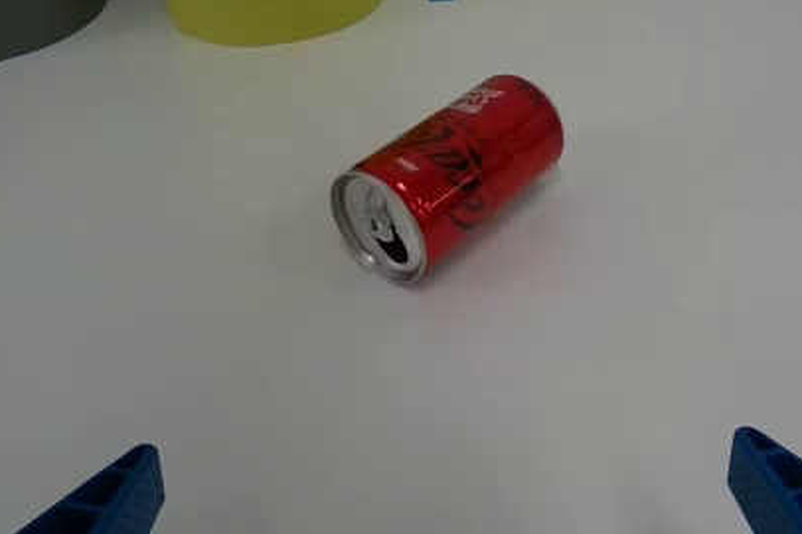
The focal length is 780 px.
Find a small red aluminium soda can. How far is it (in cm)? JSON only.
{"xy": [405, 208], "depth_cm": 29.7}
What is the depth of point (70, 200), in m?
0.39
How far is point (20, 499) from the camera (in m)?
0.25
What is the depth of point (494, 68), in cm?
47.4
